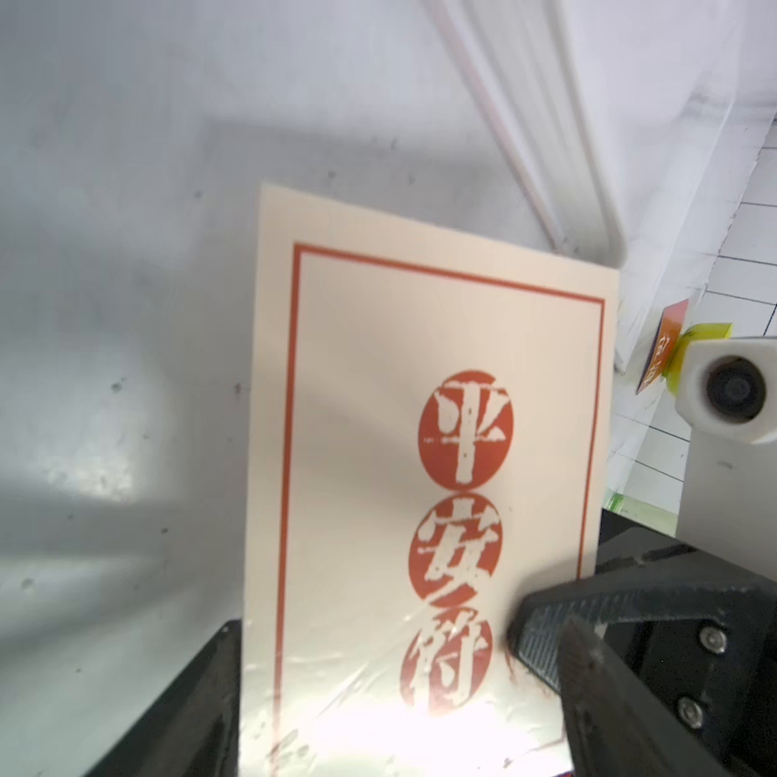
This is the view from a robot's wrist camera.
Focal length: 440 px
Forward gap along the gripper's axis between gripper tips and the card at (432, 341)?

1.1 inches

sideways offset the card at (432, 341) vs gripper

right 0.4 inches

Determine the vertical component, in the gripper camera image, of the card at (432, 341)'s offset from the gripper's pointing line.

up 2.1 inches

